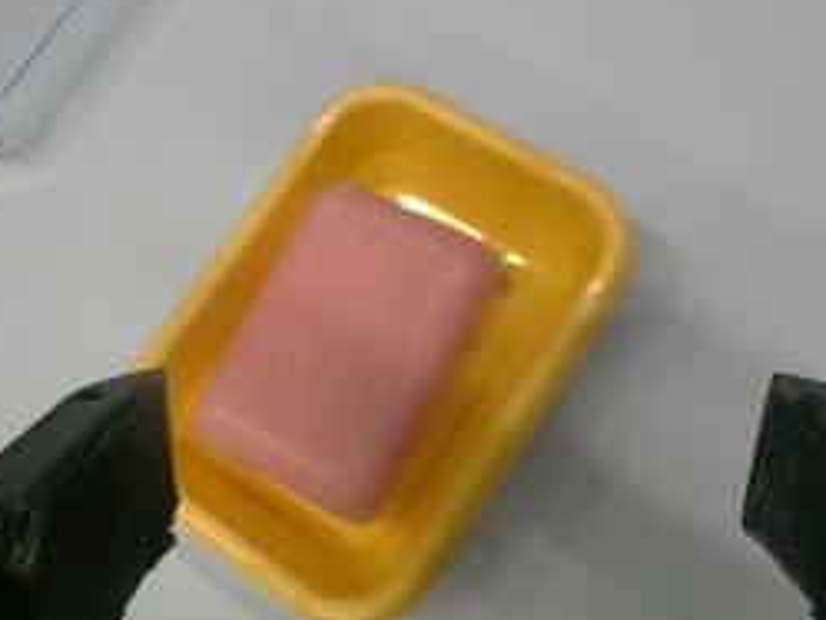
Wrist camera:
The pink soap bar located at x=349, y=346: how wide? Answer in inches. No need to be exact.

2 in

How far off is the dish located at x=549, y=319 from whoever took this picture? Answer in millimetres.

191 mm

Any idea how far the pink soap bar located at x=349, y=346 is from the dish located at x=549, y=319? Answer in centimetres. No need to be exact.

5 cm

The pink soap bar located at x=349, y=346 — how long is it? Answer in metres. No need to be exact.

0.07 m

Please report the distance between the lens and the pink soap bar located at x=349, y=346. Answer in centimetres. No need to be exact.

17 cm

